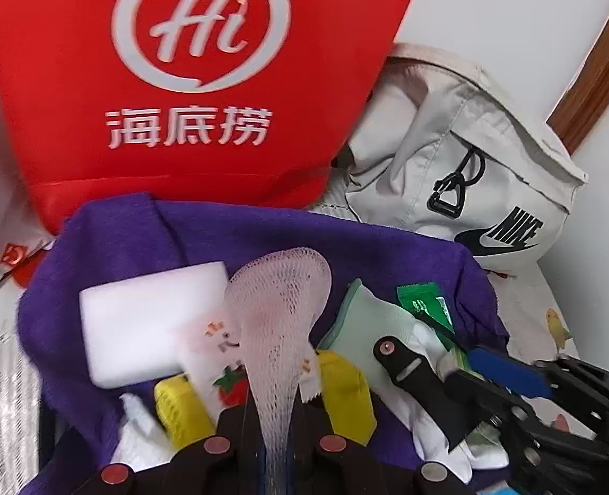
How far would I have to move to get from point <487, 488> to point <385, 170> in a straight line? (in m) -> 0.259
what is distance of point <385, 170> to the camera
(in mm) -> 275
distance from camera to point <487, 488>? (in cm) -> 14.2
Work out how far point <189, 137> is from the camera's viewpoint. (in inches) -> 7.1
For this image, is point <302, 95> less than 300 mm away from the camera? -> Yes.
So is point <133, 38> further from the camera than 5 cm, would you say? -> Yes.
